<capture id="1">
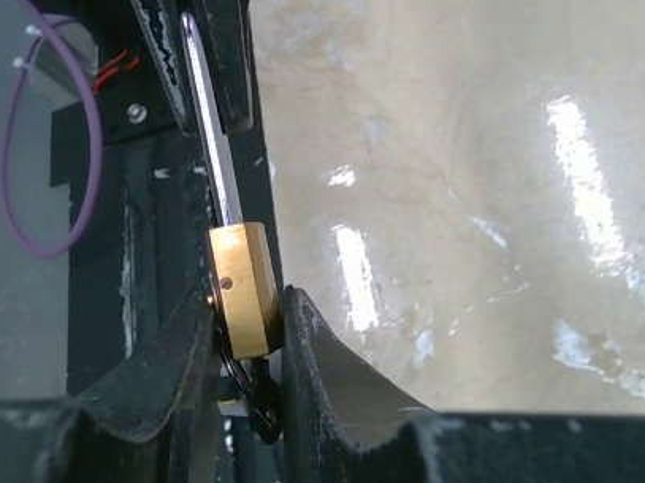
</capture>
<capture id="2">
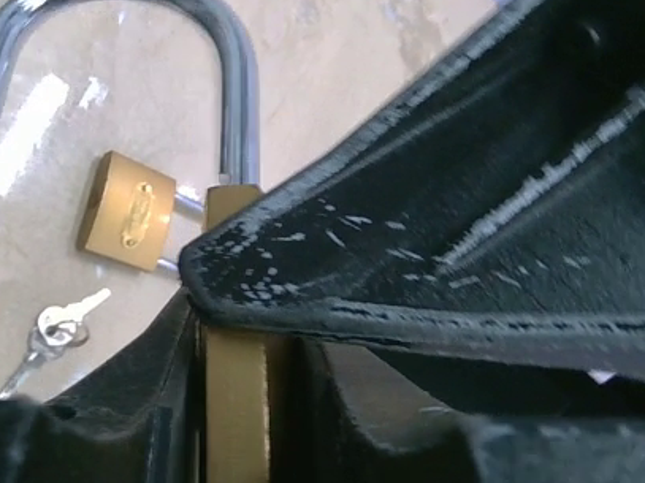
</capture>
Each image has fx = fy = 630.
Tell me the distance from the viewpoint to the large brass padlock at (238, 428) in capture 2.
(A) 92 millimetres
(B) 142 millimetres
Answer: A
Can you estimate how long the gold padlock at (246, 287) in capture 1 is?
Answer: 26 millimetres
